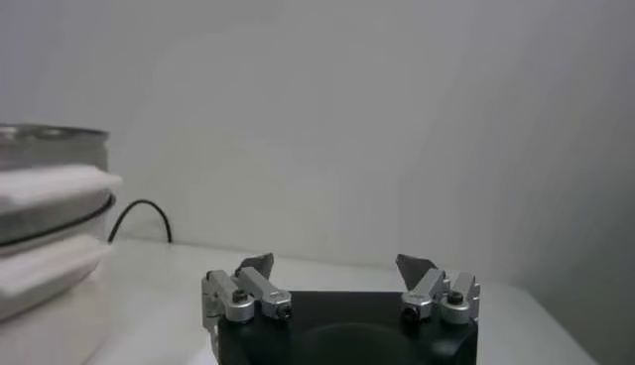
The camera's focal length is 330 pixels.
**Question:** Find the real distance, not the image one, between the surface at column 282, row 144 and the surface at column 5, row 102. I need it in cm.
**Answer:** 56.7 cm

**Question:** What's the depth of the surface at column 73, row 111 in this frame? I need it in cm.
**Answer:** 61.1 cm

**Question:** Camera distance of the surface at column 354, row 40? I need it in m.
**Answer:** 0.497 m

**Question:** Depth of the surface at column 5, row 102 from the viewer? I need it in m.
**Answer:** 0.633 m

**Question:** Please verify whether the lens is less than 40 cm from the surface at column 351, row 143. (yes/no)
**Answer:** no

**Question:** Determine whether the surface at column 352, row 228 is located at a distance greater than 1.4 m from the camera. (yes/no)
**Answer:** no

